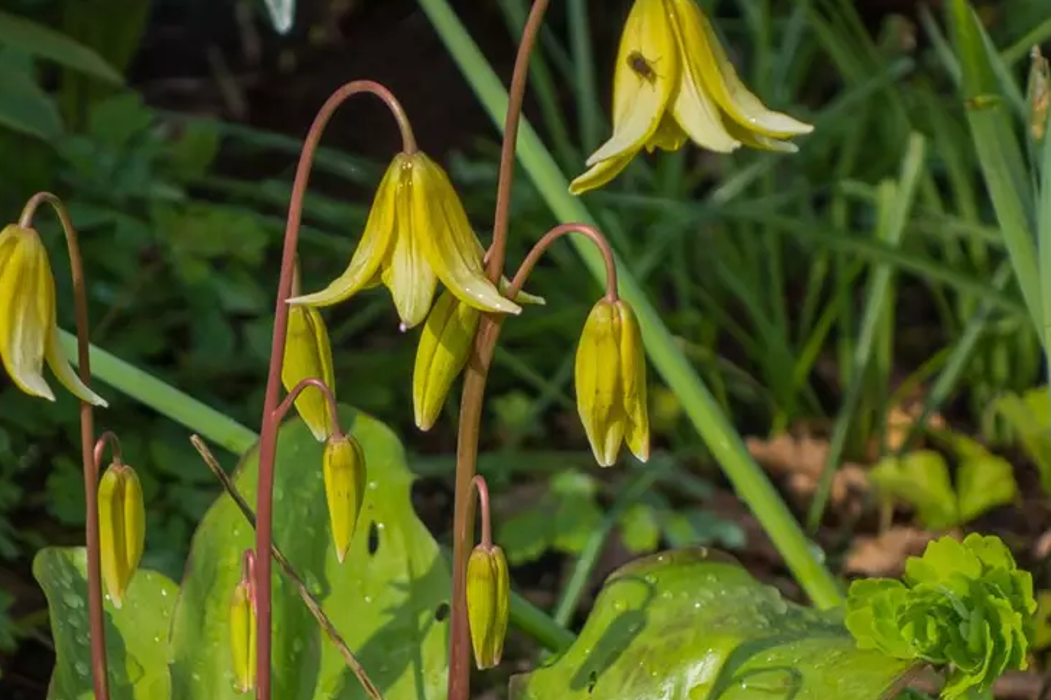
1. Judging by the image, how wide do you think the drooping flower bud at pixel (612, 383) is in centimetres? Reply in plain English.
Something like 1.5 cm.
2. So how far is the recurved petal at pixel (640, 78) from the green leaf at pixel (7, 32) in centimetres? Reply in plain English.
My estimate is 31.5 cm.
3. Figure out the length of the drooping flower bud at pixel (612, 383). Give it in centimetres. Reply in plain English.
I'd say 3.4 cm.
